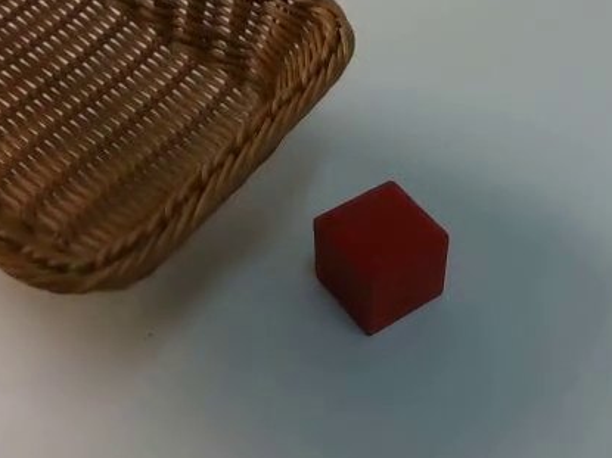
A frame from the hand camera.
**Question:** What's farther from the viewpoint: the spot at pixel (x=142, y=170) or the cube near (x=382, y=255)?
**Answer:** the spot at pixel (x=142, y=170)

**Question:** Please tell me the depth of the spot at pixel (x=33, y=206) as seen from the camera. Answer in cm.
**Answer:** around 48.5 centimetres

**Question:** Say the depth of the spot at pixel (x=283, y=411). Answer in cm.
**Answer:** around 44.0 centimetres

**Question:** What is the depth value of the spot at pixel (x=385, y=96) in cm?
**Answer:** around 59.4 centimetres

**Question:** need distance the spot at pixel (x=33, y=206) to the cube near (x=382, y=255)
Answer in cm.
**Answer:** around 18.7 centimetres

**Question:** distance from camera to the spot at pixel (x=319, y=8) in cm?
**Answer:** around 48.2 centimetres

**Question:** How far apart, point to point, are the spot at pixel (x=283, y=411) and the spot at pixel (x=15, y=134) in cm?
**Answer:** around 22.3 centimetres

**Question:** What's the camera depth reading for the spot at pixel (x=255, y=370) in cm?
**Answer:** around 45.6 centimetres

